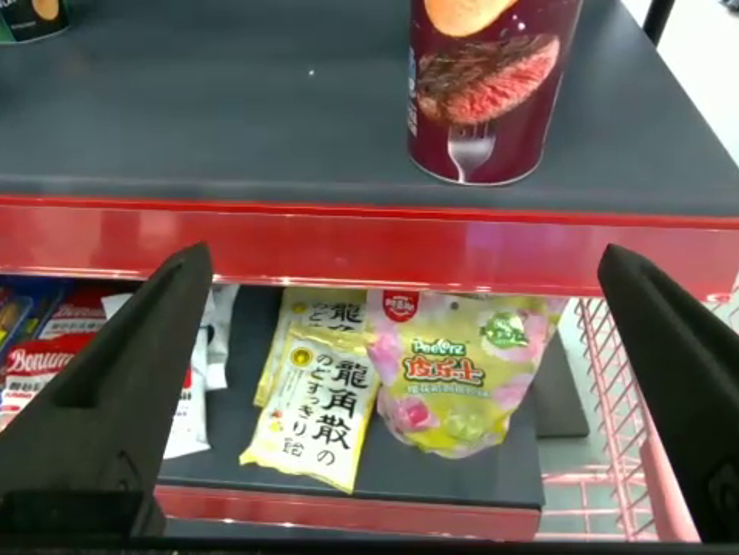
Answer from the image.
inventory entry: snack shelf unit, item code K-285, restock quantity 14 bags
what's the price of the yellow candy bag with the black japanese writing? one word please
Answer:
unknown
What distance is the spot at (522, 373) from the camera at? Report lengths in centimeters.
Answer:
47.0 centimeters
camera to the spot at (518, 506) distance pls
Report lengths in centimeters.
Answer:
53.7 centimeters
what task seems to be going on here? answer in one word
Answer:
picking
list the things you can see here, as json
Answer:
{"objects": ["maroon can", "dark can", "red-edged shelves", "yellow and white candy bags", "green and pink candy bag", "red and white packets", "pink wire cart", "black gripper fingers"]}
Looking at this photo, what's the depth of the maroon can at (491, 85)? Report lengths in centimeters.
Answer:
19.5 centimeters
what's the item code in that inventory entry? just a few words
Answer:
it's K-285
